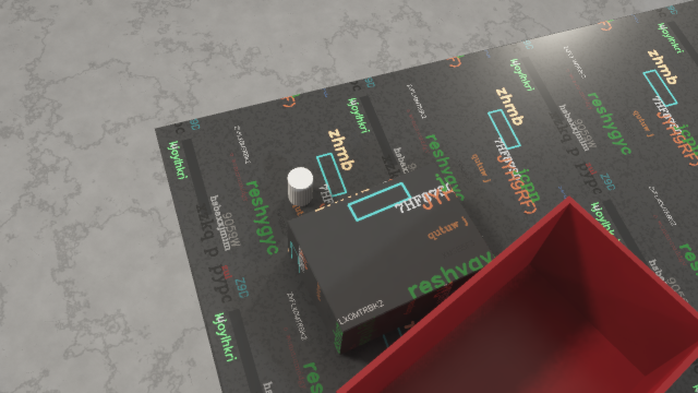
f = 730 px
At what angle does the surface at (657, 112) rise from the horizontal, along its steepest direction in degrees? 0 deg.
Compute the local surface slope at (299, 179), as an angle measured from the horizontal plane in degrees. 0 deg.
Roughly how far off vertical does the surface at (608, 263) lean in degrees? 0 deg.
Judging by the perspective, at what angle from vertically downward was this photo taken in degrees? 29 deg.
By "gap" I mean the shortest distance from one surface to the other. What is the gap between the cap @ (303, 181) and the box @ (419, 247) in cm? 3.4 cm.
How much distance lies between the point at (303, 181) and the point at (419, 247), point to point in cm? 11.8 cm.
